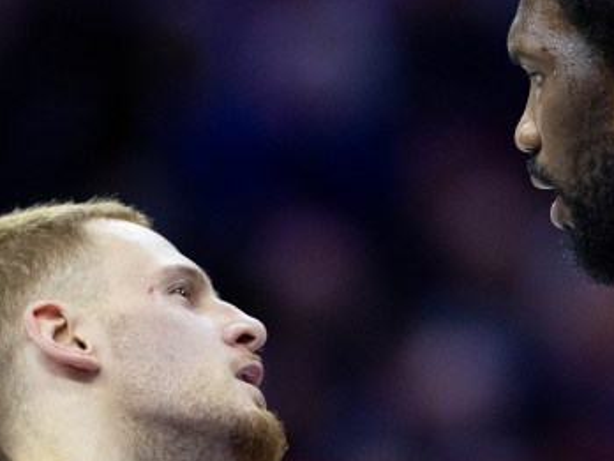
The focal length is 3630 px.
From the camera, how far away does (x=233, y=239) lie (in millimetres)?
17757

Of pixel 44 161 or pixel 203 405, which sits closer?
pixel 203 405

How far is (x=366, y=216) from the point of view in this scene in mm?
18058

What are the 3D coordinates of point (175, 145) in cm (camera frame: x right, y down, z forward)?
(-66, -43, 1833)

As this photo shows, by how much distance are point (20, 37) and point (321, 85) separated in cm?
155

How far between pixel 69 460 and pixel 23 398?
24cm

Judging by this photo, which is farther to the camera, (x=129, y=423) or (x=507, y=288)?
(x=507, y=288)

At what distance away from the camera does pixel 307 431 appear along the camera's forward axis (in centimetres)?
1647

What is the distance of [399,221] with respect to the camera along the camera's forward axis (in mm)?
18018

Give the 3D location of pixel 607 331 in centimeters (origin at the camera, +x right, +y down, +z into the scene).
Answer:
(140, 47, 1685)

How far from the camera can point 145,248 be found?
8.14 metres

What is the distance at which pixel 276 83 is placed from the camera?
1869cm

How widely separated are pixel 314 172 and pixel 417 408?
2.12 meters

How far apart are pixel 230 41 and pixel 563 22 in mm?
12540

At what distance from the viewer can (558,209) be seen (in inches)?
273

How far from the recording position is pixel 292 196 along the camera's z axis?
18.1 metres

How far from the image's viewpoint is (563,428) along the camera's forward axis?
1659 centimetres

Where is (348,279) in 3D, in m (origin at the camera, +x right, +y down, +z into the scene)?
(0.20, 0.24, 17.46)

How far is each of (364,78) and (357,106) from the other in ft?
0.65

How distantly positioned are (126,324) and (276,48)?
1121cm
